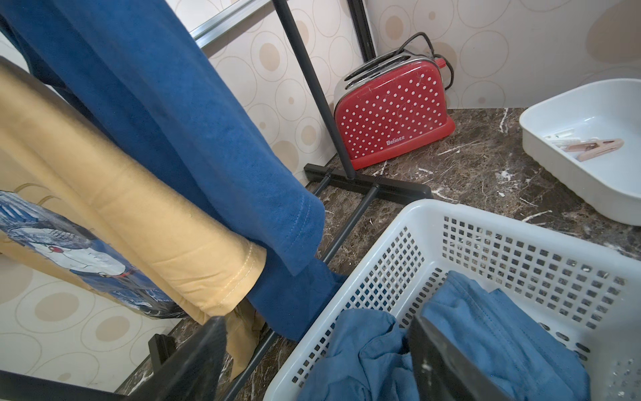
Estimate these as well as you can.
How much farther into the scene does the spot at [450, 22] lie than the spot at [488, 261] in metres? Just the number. 0.260
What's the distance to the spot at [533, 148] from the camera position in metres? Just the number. 0.398
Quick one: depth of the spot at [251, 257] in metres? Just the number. 0.198
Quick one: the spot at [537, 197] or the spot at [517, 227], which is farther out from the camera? spot at [537, 197]
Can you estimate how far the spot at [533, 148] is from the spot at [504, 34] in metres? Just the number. 0.289
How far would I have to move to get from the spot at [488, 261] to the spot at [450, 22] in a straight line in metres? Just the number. 0.568
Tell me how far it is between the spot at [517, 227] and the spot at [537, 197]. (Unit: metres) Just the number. 0.184
